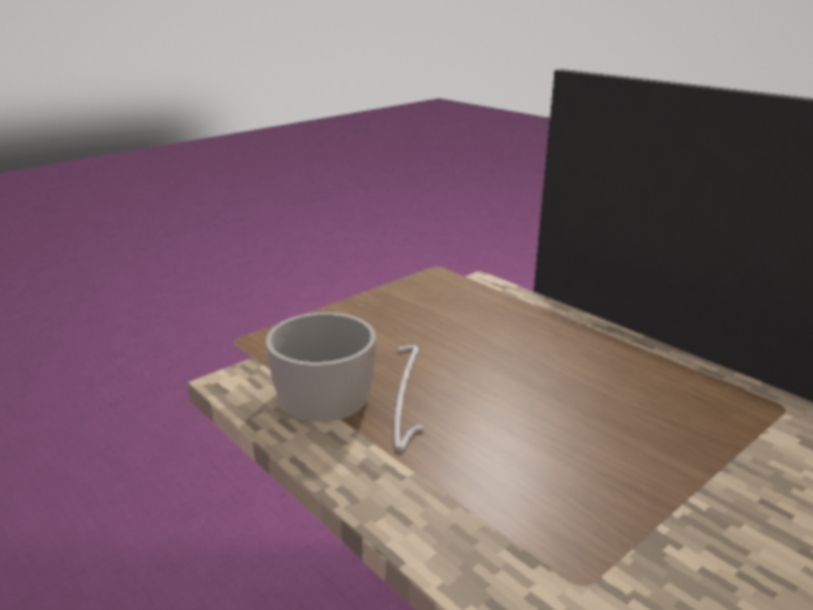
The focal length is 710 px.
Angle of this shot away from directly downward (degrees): 64
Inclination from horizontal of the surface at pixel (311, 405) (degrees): 79
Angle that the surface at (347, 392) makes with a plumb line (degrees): 8
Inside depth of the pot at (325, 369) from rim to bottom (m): 0.08
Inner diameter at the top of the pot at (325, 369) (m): 0.11
